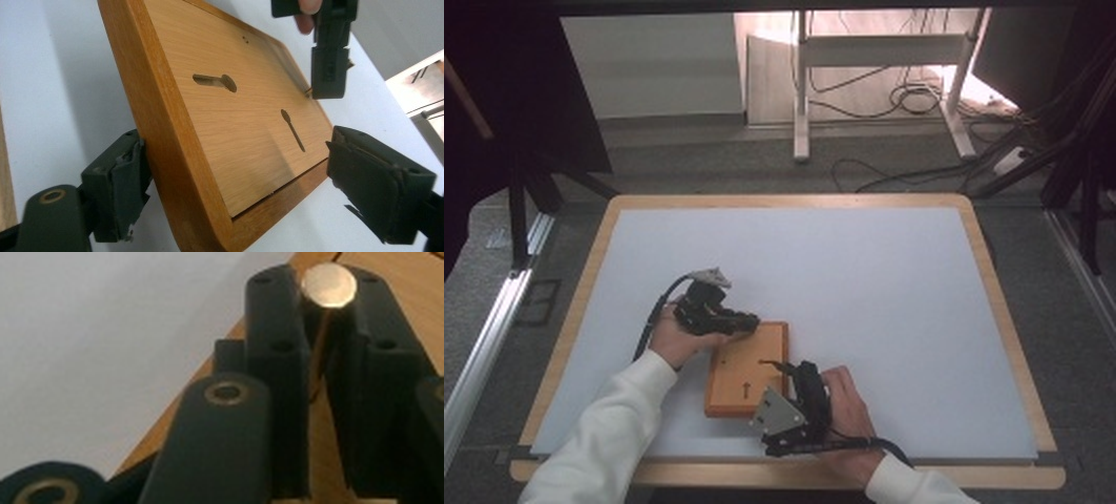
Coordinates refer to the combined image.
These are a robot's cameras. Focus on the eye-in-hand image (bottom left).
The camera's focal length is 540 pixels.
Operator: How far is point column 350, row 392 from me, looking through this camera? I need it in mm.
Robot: 83 mm.
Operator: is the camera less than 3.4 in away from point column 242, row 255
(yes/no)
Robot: No.
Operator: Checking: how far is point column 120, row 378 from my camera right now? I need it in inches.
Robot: 5.1 in.
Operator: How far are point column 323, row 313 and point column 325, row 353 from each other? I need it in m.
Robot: 0.009 m.
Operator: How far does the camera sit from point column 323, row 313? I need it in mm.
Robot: 89 mm.
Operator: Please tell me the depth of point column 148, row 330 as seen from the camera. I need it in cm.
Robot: 13.5 cm.
